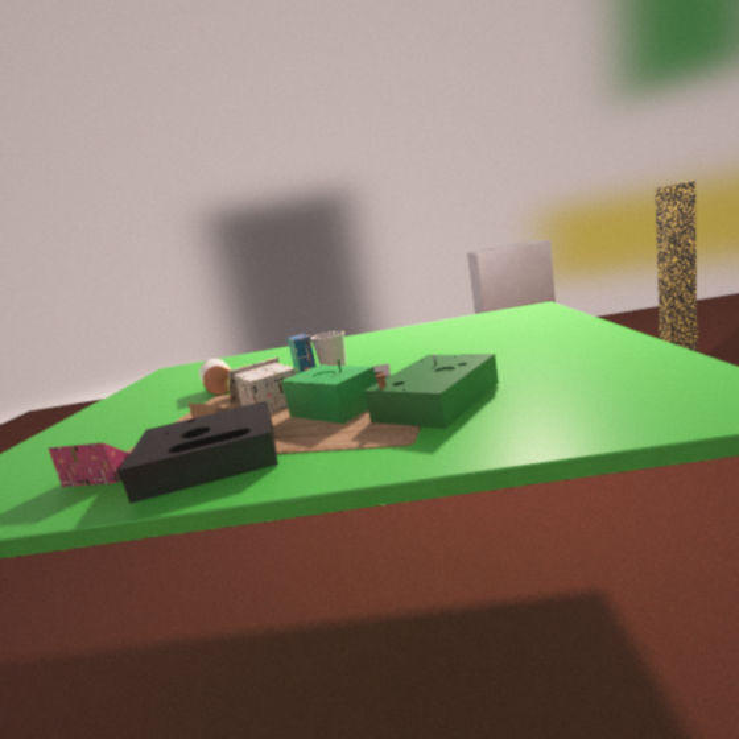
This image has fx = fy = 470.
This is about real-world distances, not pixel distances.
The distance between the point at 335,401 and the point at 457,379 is 19.9 cm.
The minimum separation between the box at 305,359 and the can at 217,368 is 15.5 cm.
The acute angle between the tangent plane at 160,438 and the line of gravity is 90 degrees.
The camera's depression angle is 14 degrees.
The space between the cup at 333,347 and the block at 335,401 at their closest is 11.7 cm.
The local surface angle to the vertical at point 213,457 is 0 degrees.
